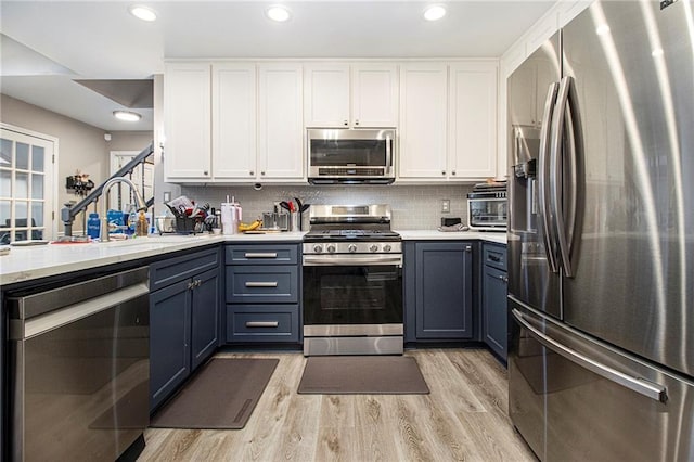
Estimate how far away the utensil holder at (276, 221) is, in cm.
315.8
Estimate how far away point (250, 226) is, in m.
2.934
